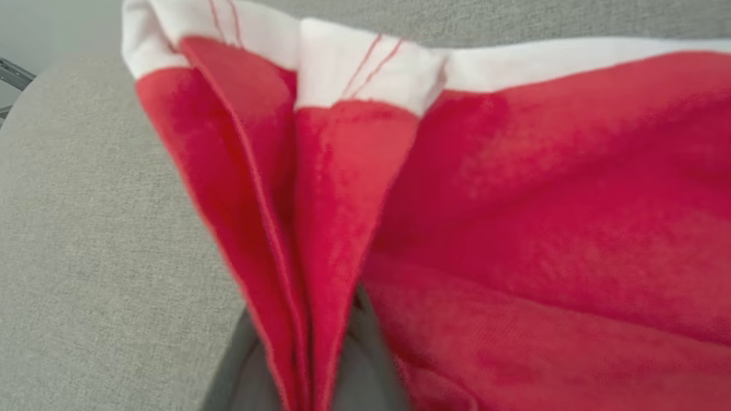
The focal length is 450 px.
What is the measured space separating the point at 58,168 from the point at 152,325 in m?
0.19

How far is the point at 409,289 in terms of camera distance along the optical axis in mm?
146

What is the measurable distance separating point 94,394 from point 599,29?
0.28 m

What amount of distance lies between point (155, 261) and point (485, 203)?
0.17m

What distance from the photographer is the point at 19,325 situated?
0.890 feet

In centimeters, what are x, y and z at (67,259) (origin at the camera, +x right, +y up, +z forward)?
(-19.4, -3.6, 27.1)

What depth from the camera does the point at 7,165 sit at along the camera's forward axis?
37.7 cm

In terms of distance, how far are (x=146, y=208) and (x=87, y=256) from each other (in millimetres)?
54

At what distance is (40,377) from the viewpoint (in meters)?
0.24

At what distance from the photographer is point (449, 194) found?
0.514 feet

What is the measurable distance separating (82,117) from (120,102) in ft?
0.17

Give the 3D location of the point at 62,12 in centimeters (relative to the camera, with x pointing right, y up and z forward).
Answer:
(-56.3, 36.5, 76.6)

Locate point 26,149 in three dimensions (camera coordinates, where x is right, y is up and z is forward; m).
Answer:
(-0.307, 0.051, 0.368)

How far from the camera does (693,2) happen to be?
0.17 metres

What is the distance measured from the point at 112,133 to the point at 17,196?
0.12m

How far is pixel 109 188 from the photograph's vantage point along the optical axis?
10.93 inches

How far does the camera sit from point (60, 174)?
0.32 metres

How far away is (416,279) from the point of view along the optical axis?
15.1 cm
